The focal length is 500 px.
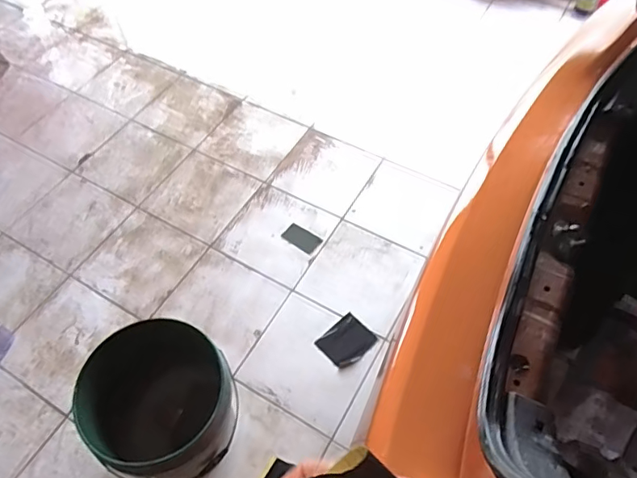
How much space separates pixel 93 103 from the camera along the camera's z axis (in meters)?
1.888

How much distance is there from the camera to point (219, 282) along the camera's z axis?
1.457 meters

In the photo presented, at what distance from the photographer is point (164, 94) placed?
1.914 meters

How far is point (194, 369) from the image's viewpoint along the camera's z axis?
1.119 meters

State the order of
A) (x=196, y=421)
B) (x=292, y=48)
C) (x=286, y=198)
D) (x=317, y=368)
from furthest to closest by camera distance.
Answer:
1. (x=292, y=48)
2. (x=286, y=198)
3. (x=317, y=368)
4. (x=196, y=421)

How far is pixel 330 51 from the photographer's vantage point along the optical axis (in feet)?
7.041

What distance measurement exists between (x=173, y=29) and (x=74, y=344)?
147.8 cm

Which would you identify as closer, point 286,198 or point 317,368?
point 317,368

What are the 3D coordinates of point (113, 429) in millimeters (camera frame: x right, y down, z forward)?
(-432, 400, 1032)

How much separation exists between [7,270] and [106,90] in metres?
0.833

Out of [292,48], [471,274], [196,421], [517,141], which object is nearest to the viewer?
[471,274]

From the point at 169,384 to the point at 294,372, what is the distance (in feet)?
1.139

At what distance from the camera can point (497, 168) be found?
2.777 feet

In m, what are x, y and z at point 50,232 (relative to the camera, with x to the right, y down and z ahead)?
(-0.852, -0.022, 1.551)

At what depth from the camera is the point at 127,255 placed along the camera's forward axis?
1505 mm

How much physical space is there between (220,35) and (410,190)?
3.848 feet

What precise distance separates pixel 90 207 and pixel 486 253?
1.335 meters

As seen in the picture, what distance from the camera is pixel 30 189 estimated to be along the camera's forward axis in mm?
1655

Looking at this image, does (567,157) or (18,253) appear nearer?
(567,157)

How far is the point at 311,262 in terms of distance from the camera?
1.498 m

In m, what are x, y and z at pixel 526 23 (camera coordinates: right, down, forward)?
(0.892, -0.923, 2.167)

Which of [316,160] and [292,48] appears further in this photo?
[292,48]

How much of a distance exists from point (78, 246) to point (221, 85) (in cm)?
86.9
